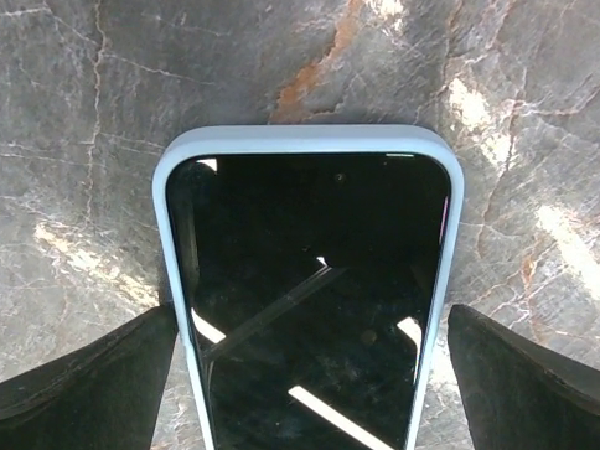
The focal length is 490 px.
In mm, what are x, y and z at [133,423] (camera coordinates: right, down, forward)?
(-40, 48, 115)

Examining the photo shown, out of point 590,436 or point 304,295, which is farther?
point 304,295

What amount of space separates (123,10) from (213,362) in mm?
98

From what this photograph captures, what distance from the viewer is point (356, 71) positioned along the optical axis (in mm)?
114

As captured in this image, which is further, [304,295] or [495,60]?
[304,295]

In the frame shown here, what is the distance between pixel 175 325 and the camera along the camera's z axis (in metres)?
0.152

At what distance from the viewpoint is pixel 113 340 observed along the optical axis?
0.370 ft

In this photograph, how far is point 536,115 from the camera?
120 mm

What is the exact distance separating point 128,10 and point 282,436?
0.138 m

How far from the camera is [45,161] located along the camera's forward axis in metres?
0.124

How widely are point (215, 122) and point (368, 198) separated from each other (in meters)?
0.042

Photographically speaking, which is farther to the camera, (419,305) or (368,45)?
(419,305)

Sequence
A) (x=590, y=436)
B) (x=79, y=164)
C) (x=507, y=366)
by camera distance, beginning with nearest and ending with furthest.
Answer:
1. (x=590, y=436)
2. (x=507, y=366)
3. (x=79, y=164)

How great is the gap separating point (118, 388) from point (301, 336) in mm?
54

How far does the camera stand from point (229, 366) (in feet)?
0.485

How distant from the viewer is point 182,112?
118mm

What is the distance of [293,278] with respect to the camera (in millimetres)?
131

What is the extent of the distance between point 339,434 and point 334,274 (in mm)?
71

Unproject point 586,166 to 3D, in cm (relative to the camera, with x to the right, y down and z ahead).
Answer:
(7.8, -1.6, 12.8)

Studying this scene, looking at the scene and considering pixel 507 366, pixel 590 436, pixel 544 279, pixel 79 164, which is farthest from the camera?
pixel 544 279

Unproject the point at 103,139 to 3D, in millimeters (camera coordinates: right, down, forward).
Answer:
(-48, -21, 122)

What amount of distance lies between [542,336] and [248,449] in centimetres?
11.1

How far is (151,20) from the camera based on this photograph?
108mm
